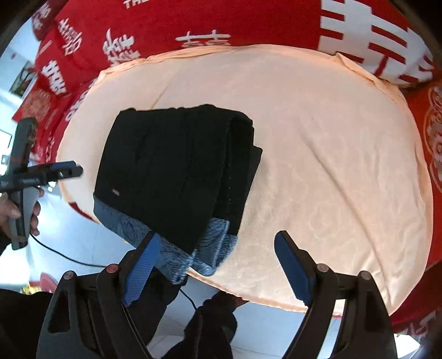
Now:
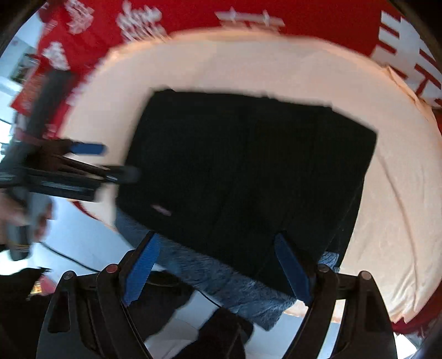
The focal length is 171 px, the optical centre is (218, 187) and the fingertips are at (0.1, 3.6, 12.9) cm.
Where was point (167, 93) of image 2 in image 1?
[129, 112]
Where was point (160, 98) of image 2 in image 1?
[123, 117]
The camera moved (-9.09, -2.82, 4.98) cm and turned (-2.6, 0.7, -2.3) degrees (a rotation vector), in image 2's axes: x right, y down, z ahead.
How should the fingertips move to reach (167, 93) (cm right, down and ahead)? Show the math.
In image 1: (129, 112)
Lens distortion: too large to triangulate
Estimated depth ≈ 22.4 cm
Right of the camera ≈ -7.8 cm
Down from the camera ≈ -14.4 cm
Offset = (right, down, depth) - fingertips = (-7.8, -14.4, 22.4) - (0.1, 3.6, 12.9) = (-7.9, -18.0, 9.5) cm
Would the fingertips close on that exact spot? no
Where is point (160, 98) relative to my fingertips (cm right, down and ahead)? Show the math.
In image 1: (123, 117)
Lens distortion: too large to triangulate
Estimated depth ≈ 22.7 cm
Right of the camera ≈ -9.1 cm
Down from the camera ≈ -13.8 cm
Offset = (right, down, depth) - fingertips = (-9.1, -13.8, 22.7) - (0.1, 3.6, 12.9) = (-9.2, -17.4, 9.8) cm
Would the fingertips close on that exact spot? no
